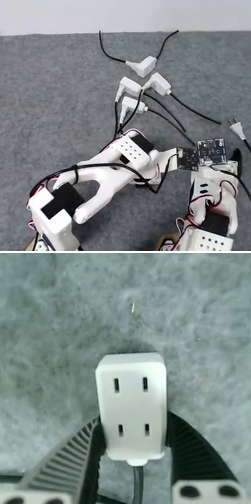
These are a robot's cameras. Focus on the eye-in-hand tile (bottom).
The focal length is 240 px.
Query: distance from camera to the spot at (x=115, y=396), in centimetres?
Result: About 10.5 cm.
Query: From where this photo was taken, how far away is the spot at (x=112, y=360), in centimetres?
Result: Somewhere near 10.6 cm.
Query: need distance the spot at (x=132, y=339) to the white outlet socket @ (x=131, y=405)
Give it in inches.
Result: Best guess: 1.3 in.
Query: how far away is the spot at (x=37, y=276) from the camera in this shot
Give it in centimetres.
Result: Depth: 11.3 cm.
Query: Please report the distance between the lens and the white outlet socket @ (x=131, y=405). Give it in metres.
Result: Close to 0.106 m.
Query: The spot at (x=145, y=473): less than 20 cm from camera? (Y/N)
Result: Y
